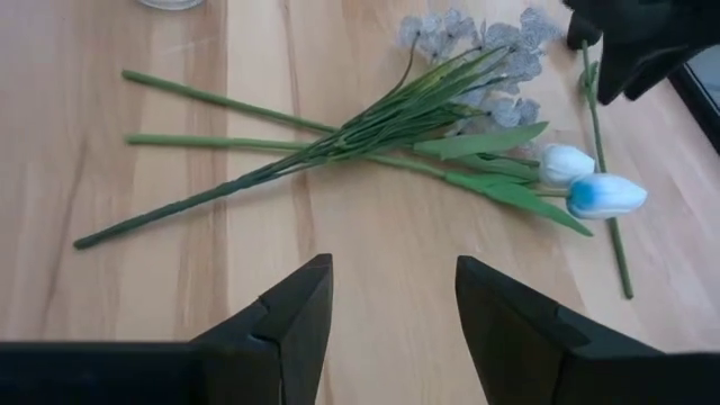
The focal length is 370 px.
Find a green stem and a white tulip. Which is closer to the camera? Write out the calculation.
Green stem: at (613, 226), depth ≈ 29.9 cm
White tulip: at (605, 196), depth ≈ 23.9 cm
Depths: 23.9 < 29.9
Closer to the camera: white tulip
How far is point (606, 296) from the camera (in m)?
0.265
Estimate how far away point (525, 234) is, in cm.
26.5
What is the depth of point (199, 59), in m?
0.238
